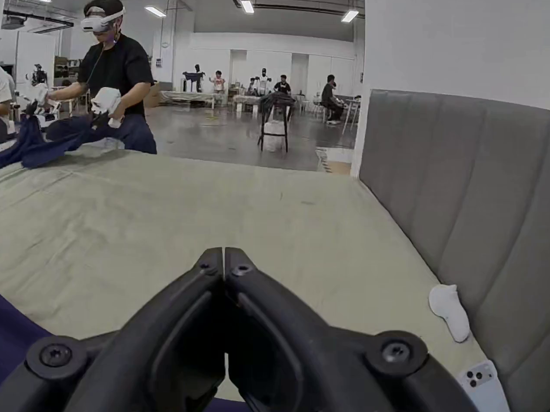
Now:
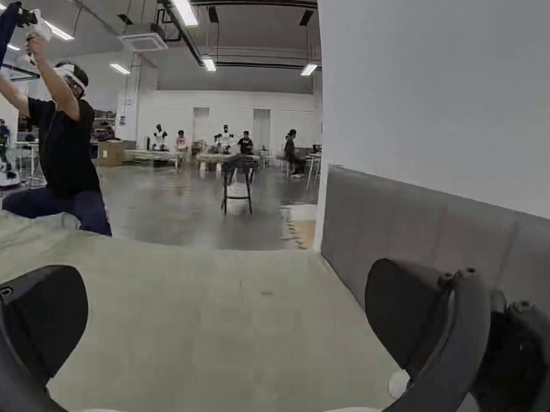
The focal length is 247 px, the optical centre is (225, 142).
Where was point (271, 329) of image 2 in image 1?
[311, 234]
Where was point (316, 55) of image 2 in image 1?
[358, 2]
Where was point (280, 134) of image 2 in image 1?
[318, 79]
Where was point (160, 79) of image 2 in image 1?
[196, 21]
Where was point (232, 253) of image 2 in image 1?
[273, 170]
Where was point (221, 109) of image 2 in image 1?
[259, 52]
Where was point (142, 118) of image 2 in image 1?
[178, 60]
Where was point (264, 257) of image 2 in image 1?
[303, 176]
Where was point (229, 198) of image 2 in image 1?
[266, 135]
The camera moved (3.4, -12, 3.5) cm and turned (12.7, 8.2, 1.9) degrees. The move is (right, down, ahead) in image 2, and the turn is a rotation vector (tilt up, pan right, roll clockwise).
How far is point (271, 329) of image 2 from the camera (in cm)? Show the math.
In image 1: (311, 234)
Lens distortion: too large to triangulate
Depth by eye: about 49.3 cm
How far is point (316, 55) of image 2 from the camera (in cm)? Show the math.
In image 1: (358, 2)
Lens distortion: too large to triangulate
Depth by eye: about 970.5 cm
